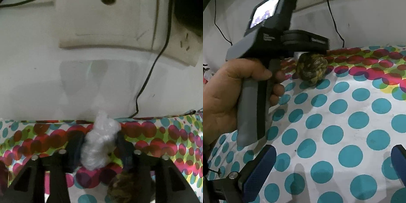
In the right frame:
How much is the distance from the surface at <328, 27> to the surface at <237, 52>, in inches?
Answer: They're about 8.2 in apart.
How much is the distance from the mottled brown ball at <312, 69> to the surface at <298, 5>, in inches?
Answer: They're about 6.5 in apart.
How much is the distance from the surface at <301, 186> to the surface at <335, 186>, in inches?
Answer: They're about 1.4 in apart.
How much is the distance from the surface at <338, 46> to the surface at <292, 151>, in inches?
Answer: They're about 9.7 in apart.
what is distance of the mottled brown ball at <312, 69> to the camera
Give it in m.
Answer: Roughly 0.205 m from the viewpoint.
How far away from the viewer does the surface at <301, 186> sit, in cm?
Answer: That's 12.1 cm.
